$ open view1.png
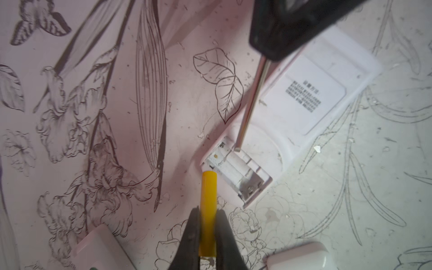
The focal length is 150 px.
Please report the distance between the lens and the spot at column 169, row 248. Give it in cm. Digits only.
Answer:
16.5
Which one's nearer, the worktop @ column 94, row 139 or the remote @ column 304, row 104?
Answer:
remote
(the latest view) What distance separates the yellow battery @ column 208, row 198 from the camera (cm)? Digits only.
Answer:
9.2
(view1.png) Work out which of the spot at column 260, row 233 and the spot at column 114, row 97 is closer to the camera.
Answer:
spot at column 260, row 233
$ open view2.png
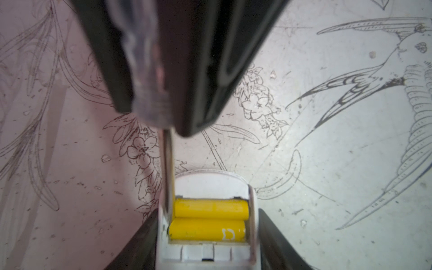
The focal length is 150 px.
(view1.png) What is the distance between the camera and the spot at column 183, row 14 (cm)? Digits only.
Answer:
14.3
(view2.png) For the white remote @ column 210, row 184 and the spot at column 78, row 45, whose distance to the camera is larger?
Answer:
spot at column 78, row 45
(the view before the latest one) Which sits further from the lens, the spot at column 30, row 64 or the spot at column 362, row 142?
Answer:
spot at column 30, row 64
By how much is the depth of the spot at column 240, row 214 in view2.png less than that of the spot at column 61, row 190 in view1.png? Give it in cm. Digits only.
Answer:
11.1
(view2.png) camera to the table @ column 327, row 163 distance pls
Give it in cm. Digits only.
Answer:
10.2
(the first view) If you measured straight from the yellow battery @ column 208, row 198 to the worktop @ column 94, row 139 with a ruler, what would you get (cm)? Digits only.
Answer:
15.9
